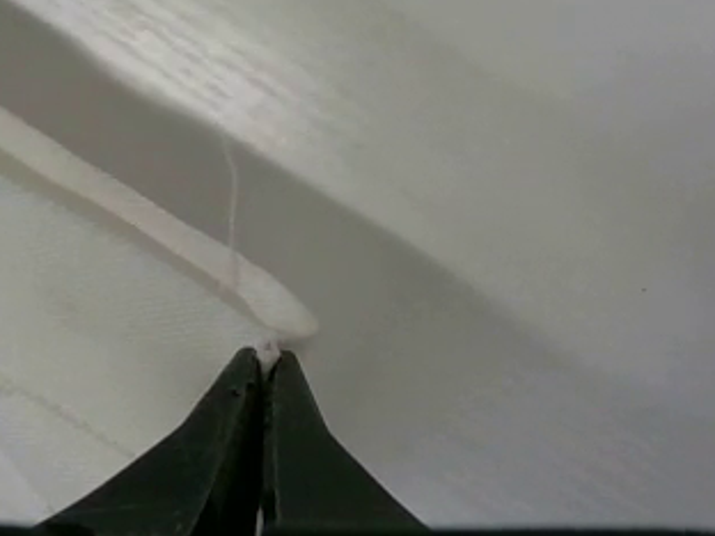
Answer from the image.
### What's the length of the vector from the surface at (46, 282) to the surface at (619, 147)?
Around 161 mm

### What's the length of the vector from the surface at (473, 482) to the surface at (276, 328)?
Around 70 mm

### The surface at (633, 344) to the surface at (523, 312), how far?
Around 30 mm

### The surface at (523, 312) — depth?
Around 247 mm

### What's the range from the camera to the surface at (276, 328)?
Around 252 mm

